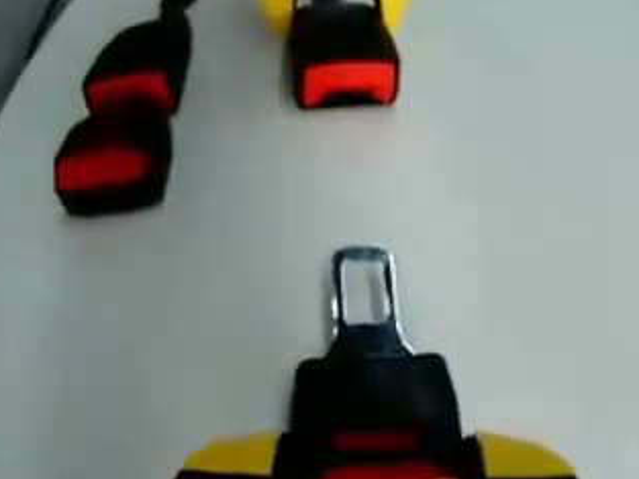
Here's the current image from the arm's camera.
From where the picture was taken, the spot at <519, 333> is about 5.9 in away.
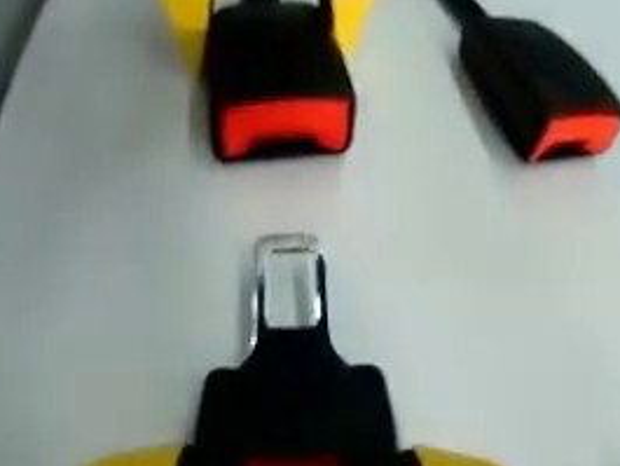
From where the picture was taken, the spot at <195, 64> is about 7.5 in away.
